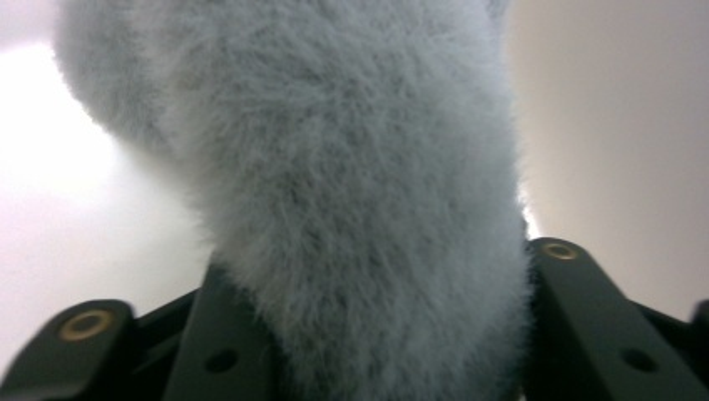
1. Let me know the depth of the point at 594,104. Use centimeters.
19
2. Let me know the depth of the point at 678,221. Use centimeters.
21
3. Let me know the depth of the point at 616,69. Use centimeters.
20
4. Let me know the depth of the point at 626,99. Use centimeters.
20
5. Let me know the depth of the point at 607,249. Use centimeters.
19
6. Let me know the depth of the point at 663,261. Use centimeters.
20
